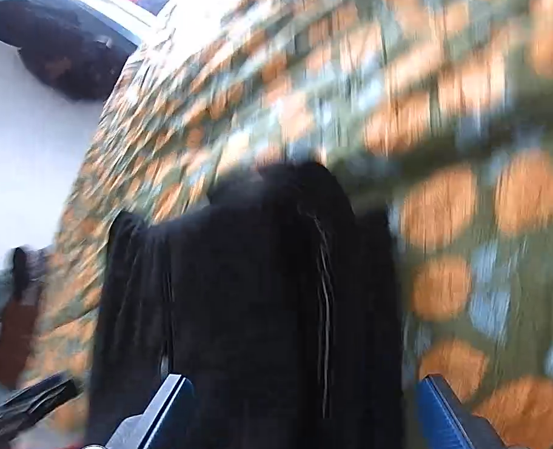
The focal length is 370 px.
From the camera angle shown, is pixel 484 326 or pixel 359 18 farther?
pixel 359 18

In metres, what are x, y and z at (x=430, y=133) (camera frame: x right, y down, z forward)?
(0.086, -0.054, 0.195)

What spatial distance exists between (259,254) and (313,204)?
0.037 metres

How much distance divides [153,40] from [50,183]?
4.387ft

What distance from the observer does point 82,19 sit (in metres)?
2.144

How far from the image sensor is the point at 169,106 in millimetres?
612

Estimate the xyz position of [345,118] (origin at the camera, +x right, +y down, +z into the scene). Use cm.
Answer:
(4.9, -7.8, 26.0)

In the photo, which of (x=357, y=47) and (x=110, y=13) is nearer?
(x=357, y=47)

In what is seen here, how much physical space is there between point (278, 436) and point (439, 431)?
88mm

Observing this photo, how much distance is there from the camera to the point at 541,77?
15.0cm

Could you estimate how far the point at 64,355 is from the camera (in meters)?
0.546

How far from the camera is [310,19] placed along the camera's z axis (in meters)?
0.403

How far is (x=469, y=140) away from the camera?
17.8cm

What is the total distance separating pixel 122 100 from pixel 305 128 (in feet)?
3.436

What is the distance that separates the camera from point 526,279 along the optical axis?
0.421 ft

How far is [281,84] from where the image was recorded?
0.382 metres

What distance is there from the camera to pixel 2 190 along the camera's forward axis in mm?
1837

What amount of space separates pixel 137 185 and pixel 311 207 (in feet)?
1.492

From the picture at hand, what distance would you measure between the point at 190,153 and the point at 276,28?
0.670ft

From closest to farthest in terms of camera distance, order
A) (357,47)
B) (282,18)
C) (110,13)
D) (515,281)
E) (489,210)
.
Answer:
(515,281)
(489,210)
(357,47)
(282,18)
(110,13)

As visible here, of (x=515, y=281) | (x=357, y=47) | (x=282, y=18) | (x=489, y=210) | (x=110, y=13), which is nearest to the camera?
(x=515, y=281)

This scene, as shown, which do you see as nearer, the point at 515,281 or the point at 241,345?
the point at 515,281

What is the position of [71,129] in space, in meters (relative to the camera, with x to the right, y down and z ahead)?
(-1.452, -0.725, 2.327)
